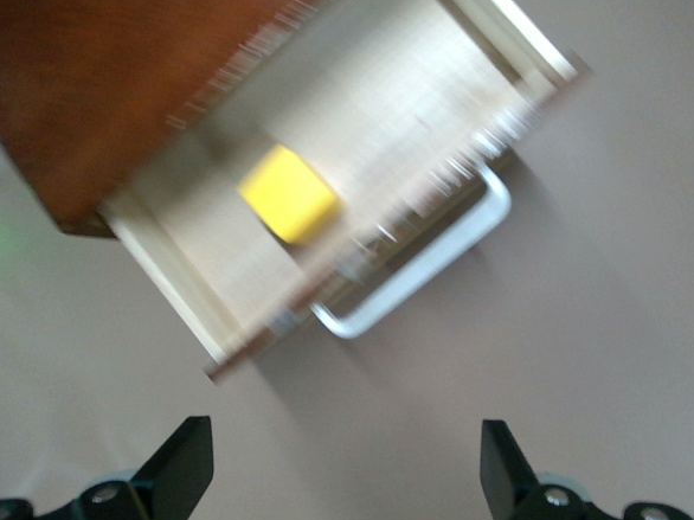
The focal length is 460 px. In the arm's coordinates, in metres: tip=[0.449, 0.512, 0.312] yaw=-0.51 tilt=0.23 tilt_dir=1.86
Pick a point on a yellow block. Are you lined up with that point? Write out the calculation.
Yellow block: pixel (282, 187)
Going straight down, the gripper lands at: (421, 334)
Offset right in the image: about -0.086 m
Offset up in the image: about 0.124 m
Image right, in the arm's axes = (cos(yaw), sin(yaw)) = (cos(-0.51), sin(-0.51)) = (0.873, -0.488)
Image up, in the arm's axes = (-sin(yaw), cos(yaw)) = (0.488, 0.873)
Move = offset right * image right + offset up * image up = -0.086 * (0.873, -0.488) + 0.124 * (0.488, 0.873) = (-0.015, 0.150) m
Target = tip + move = (0.449, 0.512) + (-0.015, 0.150) = (0.434, 0.662) m
Distance to move = sqrt((-0.015)^2 + 0.150^2) = 0.151 m
Lined up (within 0.02 m)? 0.151 >= 0.02, so no
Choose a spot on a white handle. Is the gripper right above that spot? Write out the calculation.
White handle: pixel (490, 211)
Going straight down, the gripper lands at: (421, 334)
Offset right in the image: about 0.067 m
Offset up in the image: about 0.111 m
Image right, in the arm's axes = (cos(yaw), sin(yaw)) = (cos(-0.51), sin(-0.51)) = (0.873, -0.488)
Image up, in the arm's axes = (-sin(yaw), cos(yaw)) = (0.488, 0.873)
Move = offset right * image right + offset up * image up = 0.067 * (0.873, -0.488) + 0.111 * (0.488, 0.873) = (0.113, 0.064) m
Target = tip + move = (0.449, 0.512) + (0.113, 0.064) = (0.562, 0.576) m
Distance to move = sqrt(0.113^2 + 0.064^2) = 0.130 m
Lined up (within 0.02 m)? 0.130 >= 0.02, so no
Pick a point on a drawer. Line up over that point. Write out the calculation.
Drawer: pixel (411, 83)
Going straight down, the gripper lands at: (421, 334)
Offset right in the image: about 0.006 m (measured parallel to the ground, though from here the point appears left of the landing spot)
Offset up in the image: about 0.213 m
Image right, in the arm's axes = (cos(yaw), sin(yaw)) = (cos(-0.51), sin(-0.51)) = (0.873, -0.488)
Image up, in the arm's axes = (-sin(yaw), cos(yaw)) = (0.488, 0.873)
Move = offset right * image right + offset up * image up = 0.006 * (0.873, -0.488) + 0.213 * (0.488, 0.873) = (0.109, 0.183) m
Target = tip + move = (0.449, 0.512) + (0.109, 0.183) = (0.558, 0.695) m
Distance to move = sqrt(0.109^2 + 0.183^2) = 0.213 m
Lined up before the move (within 0.02 m)? 0.213 >= 0.02, so no
